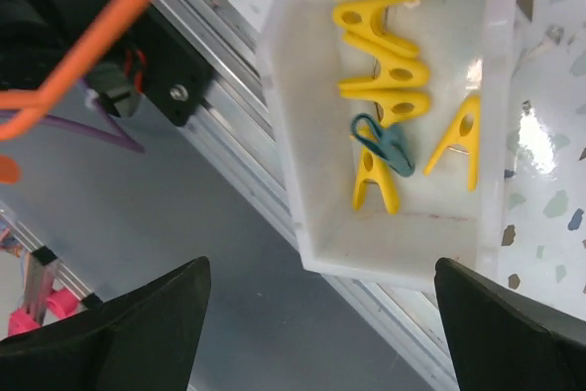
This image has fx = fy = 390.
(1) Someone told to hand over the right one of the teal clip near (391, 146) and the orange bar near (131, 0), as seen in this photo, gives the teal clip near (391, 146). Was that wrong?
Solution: no
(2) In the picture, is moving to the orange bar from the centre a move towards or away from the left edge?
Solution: towards
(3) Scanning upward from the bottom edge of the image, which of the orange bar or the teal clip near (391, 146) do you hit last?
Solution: the orange bar
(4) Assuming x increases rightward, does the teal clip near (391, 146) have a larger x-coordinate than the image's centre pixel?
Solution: yes
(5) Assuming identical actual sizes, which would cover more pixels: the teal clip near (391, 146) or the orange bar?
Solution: the orange bar
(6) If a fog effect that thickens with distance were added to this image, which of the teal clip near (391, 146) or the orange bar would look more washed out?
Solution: the teal clip
